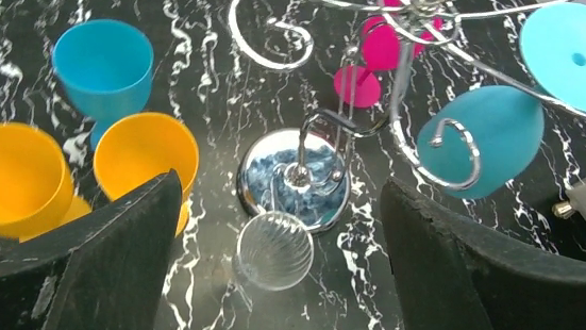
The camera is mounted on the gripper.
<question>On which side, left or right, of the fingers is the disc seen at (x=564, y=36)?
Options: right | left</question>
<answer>right</answer>
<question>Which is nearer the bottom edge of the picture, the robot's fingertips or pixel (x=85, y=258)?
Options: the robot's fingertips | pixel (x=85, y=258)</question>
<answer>pixel (x=85, y=258)</answer>
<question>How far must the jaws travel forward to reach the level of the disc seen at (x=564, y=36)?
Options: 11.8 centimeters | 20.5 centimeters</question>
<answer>11.8 centimeters</answer>
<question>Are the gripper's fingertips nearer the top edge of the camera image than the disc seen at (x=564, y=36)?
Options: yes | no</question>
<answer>no</answer>
